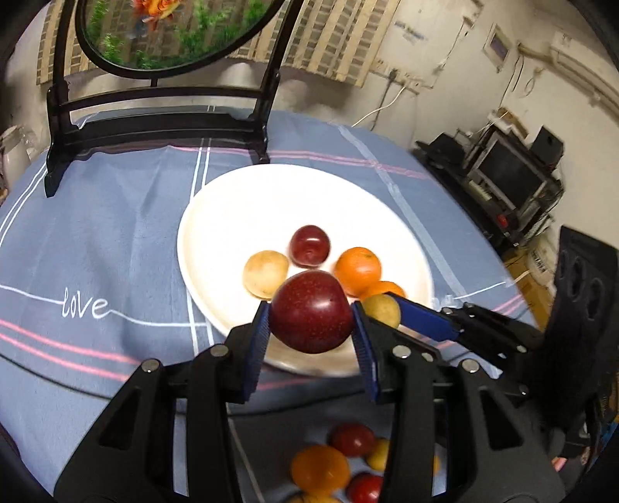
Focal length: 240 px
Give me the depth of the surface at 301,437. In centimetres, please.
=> 12.9 centimeters.
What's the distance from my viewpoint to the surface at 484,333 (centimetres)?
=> 11.3 centimeters.
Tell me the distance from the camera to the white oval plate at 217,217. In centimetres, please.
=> 22.3 centimeters.
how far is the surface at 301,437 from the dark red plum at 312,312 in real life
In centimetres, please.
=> 11.4 centimeters.
